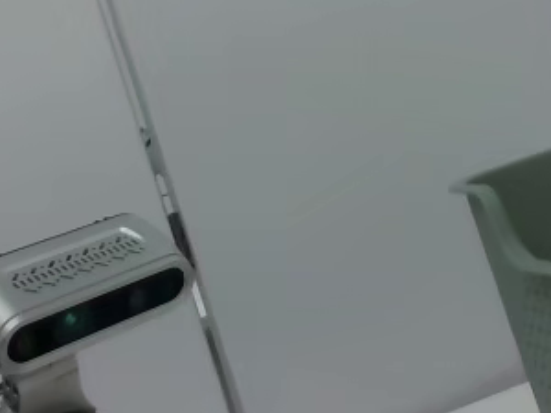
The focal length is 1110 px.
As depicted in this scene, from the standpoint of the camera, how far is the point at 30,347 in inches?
17.61

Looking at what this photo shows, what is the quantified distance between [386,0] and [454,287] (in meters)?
0.24

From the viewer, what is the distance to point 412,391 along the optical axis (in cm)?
89.5

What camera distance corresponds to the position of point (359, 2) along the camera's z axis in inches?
34.18

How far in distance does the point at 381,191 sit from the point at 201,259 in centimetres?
15.2

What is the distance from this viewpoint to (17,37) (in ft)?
2.68

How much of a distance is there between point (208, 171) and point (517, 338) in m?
0.34

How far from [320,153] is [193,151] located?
100mm

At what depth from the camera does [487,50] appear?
2.929 ft

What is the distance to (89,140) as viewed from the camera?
833mm

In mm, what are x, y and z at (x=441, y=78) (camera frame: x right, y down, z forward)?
(134, -103, 886)

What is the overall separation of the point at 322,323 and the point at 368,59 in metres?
0.21

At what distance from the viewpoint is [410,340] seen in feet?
2.93

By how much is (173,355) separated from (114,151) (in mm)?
161

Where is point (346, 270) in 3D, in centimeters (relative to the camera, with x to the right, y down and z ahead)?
(5.6, 5.1, 87.9)

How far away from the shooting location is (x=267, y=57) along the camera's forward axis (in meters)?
0.86

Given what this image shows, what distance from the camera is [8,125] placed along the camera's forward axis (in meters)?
0.82

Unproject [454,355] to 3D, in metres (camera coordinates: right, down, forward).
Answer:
(0.144, 0.119, 0.901)
